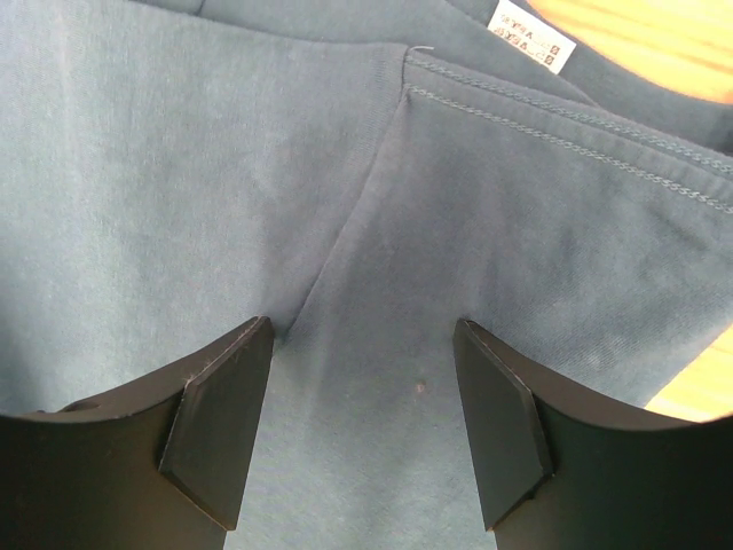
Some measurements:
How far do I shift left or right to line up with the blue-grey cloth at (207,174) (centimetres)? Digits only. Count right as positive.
-5.3
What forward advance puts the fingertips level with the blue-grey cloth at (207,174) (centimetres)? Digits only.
4.3
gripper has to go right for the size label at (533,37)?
Yes
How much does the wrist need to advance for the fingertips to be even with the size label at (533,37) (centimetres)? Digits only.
5.3
